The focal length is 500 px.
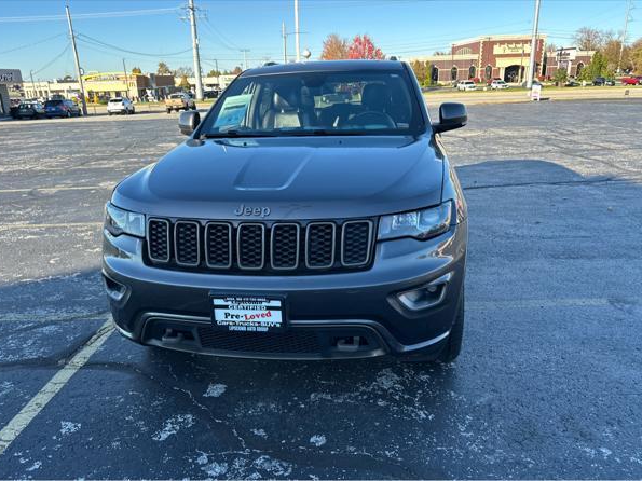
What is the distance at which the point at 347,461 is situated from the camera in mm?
2277

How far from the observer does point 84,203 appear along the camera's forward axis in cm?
770

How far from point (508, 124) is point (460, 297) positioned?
58.7ft

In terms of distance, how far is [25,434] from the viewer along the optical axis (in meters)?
2.49

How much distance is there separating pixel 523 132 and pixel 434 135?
45.6 ft

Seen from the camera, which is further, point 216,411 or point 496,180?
point 496,180

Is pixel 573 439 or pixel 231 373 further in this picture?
pixel 231 373

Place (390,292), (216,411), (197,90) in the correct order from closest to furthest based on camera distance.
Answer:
(390,292) < (216,411) < (197,90)

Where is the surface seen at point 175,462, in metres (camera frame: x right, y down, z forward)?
(-0.66, 1.01, 2.29)

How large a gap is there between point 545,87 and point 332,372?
65276 millimetres

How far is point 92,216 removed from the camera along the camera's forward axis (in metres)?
6.86

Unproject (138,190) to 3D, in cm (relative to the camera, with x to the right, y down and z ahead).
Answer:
(-97, -27, 266)

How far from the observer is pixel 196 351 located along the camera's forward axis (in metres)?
2.48

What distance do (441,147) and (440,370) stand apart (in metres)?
1.48

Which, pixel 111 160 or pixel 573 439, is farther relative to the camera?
pixel 111 160

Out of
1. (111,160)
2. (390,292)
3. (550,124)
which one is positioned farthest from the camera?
(550,124)

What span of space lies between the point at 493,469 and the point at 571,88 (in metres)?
59.0

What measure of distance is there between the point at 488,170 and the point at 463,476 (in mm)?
8092

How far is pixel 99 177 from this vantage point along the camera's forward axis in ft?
33.2

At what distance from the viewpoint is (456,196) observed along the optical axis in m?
2.61

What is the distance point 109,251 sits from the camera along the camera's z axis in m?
2.63

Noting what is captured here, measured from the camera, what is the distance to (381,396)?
275 cm

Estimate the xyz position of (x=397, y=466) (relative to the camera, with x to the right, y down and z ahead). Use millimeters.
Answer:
(339, 1001, 2232)
